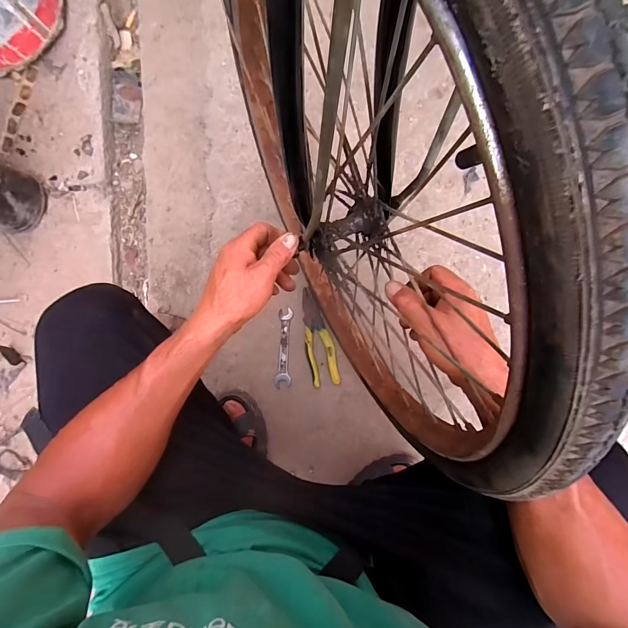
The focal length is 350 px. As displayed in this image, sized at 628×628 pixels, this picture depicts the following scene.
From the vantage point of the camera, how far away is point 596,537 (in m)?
0.280

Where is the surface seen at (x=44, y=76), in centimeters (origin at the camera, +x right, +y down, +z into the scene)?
(-60.2, -53.0, 77.5)

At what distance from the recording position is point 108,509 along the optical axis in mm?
328

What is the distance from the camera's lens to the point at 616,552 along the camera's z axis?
0.275 metres

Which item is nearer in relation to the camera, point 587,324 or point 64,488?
point 587,324

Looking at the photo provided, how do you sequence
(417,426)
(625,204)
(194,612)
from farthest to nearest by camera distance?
(417,426)
(194,612)
(625,204)

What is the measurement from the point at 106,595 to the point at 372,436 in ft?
1.528

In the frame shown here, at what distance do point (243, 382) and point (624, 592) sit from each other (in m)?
0.593

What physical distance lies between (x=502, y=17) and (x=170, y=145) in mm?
765

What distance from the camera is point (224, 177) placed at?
28.17 inches

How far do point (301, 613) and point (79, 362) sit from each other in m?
0.329

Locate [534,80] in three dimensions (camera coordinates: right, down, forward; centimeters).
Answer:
(7.3, -7.7, 11.5)

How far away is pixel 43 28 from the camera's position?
714 mm

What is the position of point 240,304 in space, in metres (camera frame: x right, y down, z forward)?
(-0.072, -0.009, 0.341)

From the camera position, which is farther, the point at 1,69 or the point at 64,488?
the point at 1,69

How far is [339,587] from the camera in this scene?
28.3 centimetres

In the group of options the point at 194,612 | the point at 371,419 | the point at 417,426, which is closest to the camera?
the point at 194,612

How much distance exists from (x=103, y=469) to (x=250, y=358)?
0.398 m

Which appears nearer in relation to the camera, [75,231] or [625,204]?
[625,204]

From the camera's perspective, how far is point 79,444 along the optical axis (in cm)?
31.3

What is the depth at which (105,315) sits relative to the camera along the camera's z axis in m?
0.390

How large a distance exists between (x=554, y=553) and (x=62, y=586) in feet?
1.224

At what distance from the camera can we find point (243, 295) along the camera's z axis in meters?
0.340
